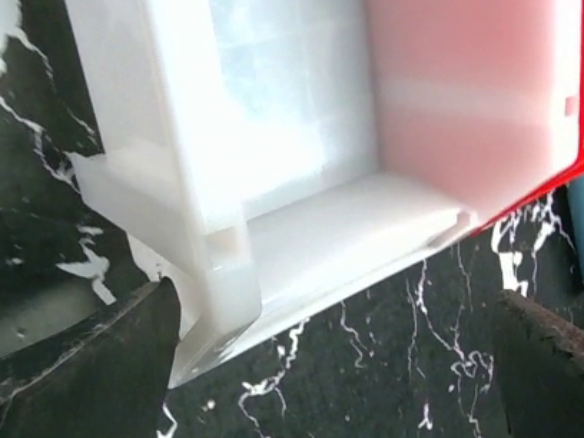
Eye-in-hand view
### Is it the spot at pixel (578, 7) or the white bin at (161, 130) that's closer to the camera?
the white bin at (161, 130)

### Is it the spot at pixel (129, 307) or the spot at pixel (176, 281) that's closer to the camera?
the spot at pixel (129, 307)

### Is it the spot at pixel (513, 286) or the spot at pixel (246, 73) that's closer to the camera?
the spot at pixel (246, 73)

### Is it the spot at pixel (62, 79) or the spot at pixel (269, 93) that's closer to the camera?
the spot at pixel (62, 79)

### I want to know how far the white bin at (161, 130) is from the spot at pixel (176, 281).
38 mm

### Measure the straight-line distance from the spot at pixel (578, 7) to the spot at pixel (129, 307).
142 mm

